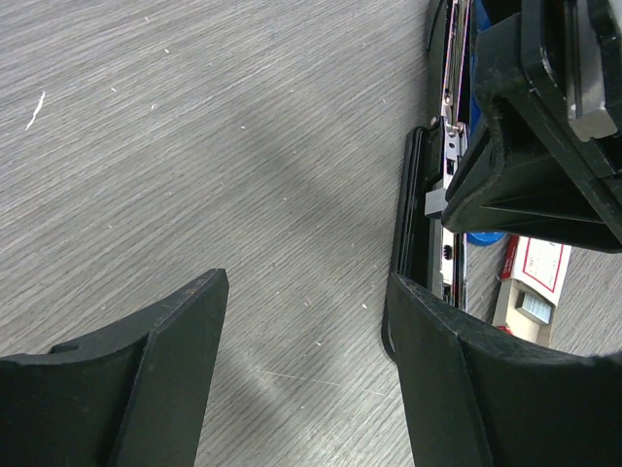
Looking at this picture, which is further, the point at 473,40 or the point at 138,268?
the point at 473,40

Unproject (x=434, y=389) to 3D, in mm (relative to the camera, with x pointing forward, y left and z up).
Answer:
(93, -30, -38)

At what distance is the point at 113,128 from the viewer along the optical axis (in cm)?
21.8

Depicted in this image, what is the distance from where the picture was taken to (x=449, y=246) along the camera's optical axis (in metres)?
0.21

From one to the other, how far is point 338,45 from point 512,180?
7.28 inches

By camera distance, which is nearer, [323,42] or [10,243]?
[10,243]

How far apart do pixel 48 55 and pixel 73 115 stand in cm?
4.3

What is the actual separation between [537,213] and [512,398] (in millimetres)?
111

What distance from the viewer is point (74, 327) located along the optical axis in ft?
0.60

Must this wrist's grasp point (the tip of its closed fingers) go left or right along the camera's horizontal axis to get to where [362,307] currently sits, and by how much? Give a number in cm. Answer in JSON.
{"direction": "right", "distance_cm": 3.1}

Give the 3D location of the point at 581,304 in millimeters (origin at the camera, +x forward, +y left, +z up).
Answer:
(254, -183, -47)

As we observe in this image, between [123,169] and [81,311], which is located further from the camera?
[123,169]

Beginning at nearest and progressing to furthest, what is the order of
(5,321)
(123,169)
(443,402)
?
(443,402)
(5,321)
(123,169)

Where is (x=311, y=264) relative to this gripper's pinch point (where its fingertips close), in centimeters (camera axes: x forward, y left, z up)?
(7.1, -0.2, 0.0)

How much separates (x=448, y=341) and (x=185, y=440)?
73mm

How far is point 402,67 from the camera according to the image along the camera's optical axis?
28.2 centimetres

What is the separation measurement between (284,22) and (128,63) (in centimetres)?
11.0

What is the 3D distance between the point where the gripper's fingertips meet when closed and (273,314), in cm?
6.6

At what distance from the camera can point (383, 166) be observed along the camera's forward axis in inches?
9.90

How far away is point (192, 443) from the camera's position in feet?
0.35

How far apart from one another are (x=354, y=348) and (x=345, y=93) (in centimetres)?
16.9

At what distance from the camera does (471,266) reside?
24.4 cm

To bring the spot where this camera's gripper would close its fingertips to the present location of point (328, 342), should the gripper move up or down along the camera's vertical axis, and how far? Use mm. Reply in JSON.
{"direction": "down", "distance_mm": 42}

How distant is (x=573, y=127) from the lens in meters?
0.08

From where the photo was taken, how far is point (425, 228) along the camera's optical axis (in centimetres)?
22.8

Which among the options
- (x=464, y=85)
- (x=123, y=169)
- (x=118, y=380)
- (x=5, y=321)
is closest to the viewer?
(x=118, y=380)

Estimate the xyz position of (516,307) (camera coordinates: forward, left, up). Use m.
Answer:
(0.237, -0.129, -0.046)
